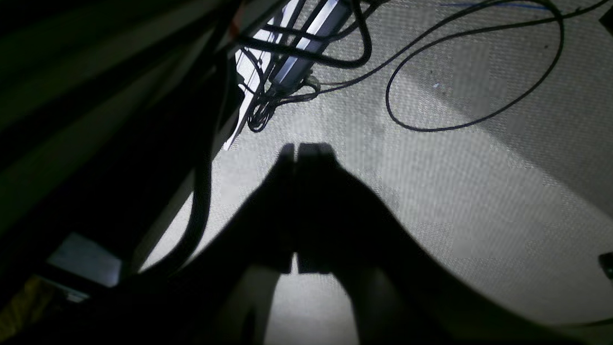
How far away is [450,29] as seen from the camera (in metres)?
0.52

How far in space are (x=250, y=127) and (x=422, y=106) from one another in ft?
1.22

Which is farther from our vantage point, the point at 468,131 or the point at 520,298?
the point at 520,298

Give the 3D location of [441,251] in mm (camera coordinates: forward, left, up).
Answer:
(863, -384, -225)

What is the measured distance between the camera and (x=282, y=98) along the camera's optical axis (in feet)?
2.08

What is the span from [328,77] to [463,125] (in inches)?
11.51

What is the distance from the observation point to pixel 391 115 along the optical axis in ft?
2.09

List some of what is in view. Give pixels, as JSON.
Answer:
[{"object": "carpet floor", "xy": [456, 196]}]

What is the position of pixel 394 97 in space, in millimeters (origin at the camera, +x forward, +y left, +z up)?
(611, -176, 150)

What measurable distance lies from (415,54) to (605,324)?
3.527ft

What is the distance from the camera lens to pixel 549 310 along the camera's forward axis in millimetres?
950

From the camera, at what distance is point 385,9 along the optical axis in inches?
20.56

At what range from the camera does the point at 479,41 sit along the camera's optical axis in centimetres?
52.3

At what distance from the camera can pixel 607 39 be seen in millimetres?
483

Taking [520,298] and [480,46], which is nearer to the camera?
[480,46]

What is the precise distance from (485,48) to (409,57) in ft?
0.42

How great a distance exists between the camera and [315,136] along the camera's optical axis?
2.269 feet
